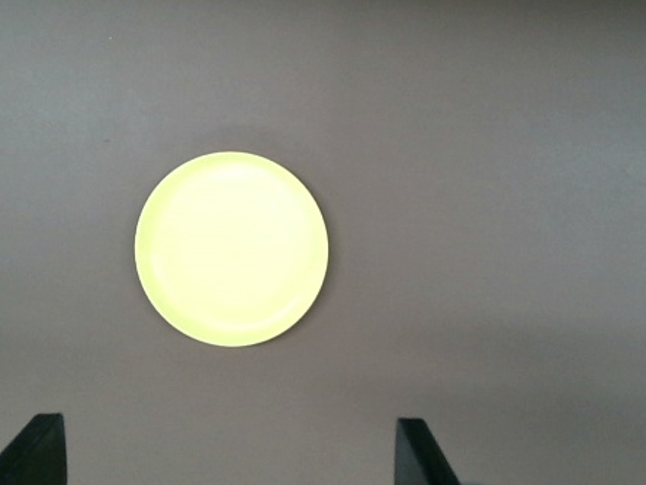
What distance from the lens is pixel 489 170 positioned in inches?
21.41

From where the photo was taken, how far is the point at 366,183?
0.55 metres

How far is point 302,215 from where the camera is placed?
53.9cm

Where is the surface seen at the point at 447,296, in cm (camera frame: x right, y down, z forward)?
(11.8, 5.2, 55.1)

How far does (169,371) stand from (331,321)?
171 millimetres

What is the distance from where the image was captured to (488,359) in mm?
555

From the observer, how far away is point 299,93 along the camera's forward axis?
1.767ft

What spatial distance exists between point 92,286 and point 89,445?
0.537 ft

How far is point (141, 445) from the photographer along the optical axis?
0.56 m

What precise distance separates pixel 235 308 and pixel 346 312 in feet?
0.35

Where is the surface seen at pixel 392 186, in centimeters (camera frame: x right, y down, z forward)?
(6.5, -5.4, 54.5)

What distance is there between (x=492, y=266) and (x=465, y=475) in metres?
0.20

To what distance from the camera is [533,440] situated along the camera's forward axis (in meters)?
0.56

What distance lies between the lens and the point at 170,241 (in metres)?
0.54

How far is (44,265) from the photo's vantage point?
0.55 meters

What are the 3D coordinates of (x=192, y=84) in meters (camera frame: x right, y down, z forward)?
(-0.128, -0.155, 0.538)

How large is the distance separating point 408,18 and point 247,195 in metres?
0.23

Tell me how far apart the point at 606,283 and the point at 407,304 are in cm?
18.6
